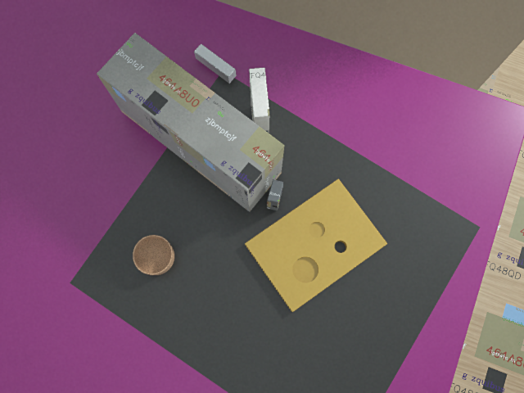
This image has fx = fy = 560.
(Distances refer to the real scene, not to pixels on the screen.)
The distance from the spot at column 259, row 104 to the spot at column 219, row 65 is 15.1 cm.
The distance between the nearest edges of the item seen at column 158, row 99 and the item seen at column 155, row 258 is 9.9 cm.
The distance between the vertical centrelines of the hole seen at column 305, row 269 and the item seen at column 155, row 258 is 19.7 cm.
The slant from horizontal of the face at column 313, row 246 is 0°.
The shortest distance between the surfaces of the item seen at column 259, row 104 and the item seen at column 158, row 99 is 0.6 cm.
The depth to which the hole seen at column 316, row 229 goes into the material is 0.3 cm.
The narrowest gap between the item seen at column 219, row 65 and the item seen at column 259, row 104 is 4.7 cm.
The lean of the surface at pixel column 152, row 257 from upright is 90°.
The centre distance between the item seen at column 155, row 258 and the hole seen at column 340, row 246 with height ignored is 24.3 cm.
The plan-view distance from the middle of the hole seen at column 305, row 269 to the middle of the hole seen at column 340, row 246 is 5.5 cm.
